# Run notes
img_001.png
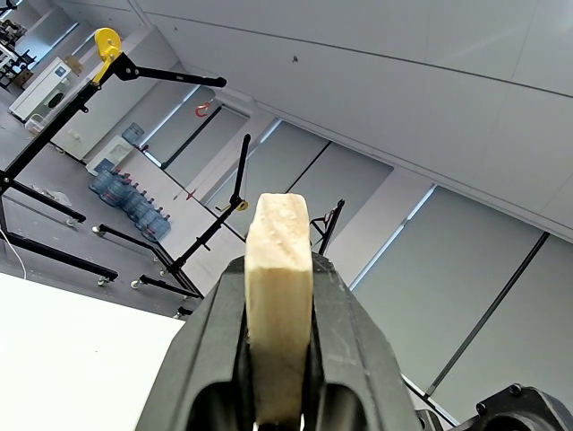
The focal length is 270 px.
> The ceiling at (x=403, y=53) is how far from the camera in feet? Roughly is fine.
6 feet
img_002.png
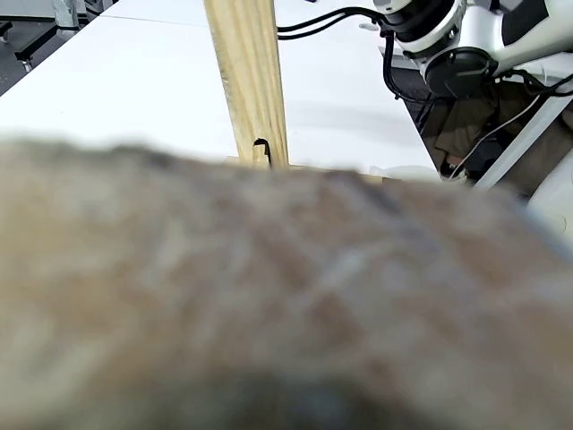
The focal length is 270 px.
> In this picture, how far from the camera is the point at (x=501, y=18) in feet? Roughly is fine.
1 foot
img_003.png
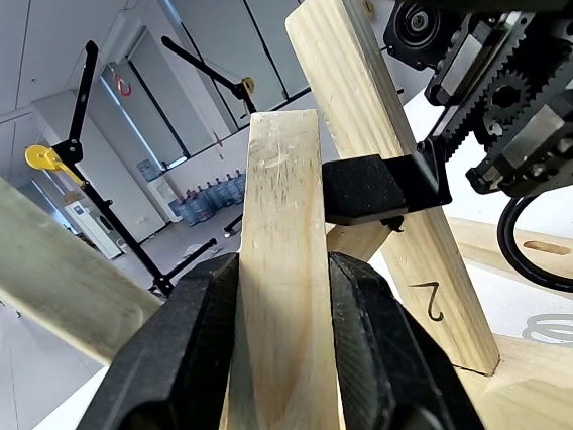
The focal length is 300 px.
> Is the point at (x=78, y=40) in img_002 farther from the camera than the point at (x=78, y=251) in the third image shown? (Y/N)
Y
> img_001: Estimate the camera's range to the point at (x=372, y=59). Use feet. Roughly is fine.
7 feet
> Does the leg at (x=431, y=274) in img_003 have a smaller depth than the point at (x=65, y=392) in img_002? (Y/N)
N
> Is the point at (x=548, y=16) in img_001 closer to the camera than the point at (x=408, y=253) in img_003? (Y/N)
N
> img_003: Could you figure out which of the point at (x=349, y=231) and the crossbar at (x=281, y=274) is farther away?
The point at (x=349, y=231)
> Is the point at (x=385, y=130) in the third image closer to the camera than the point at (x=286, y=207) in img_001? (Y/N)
N
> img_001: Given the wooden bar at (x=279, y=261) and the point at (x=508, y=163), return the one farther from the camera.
The point at (x=508, y=163)
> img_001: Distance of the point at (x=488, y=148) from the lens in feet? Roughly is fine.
7 feet
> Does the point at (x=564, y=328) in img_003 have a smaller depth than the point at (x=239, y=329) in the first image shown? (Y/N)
N
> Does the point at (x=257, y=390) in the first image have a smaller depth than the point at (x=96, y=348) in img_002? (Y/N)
Y
